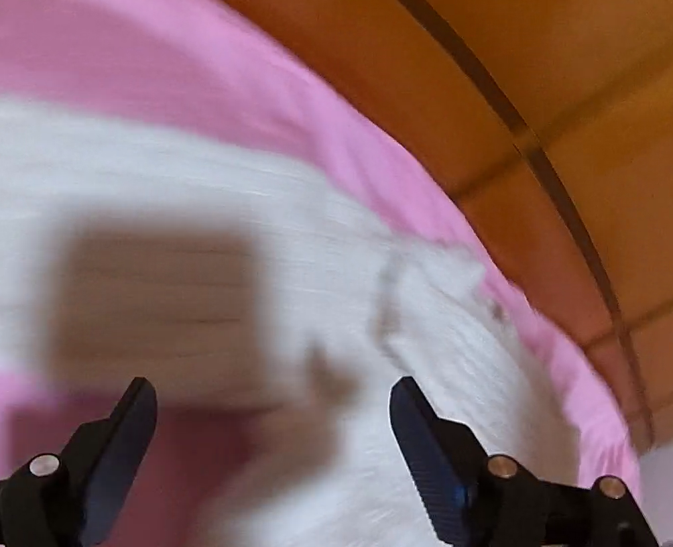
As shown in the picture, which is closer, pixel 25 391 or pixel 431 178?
pixel 25 391

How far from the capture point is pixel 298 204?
260 millimetres

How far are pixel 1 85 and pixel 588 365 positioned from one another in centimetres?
87.0

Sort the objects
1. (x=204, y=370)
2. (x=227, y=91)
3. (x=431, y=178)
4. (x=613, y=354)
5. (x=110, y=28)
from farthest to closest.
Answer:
(x=613, y=354)
(x=431, y=178)
(x=227, y=91)
(x=110, y=28)
(x=204, y=370)

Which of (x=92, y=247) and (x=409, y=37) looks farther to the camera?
(x=409, y=37)

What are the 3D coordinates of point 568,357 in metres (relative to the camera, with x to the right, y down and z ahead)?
(0.380, 0.130, 0.581)

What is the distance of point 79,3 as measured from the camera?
0.199 metres

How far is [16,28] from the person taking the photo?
154 mm

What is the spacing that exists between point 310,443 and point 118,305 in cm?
11.3

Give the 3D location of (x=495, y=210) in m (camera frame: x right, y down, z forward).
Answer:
(0.196, -0.075, 0.474)

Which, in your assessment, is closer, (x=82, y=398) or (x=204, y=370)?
(x=82, y=398)

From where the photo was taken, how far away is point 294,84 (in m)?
0.335

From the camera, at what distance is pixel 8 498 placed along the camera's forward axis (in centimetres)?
5.0

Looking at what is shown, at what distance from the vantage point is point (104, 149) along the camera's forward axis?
0.577 feet

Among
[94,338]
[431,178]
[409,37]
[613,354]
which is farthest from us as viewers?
[613,354]

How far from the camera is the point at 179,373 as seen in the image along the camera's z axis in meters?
0.163

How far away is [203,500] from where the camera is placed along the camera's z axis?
147mm

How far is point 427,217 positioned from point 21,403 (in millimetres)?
386

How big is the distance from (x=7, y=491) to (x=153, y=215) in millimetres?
152

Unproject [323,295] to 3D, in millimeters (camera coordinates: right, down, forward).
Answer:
(-8, 13, 240)

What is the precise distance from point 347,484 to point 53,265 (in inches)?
6.85

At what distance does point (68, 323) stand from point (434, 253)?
278 millimetres

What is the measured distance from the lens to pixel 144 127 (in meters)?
0.201
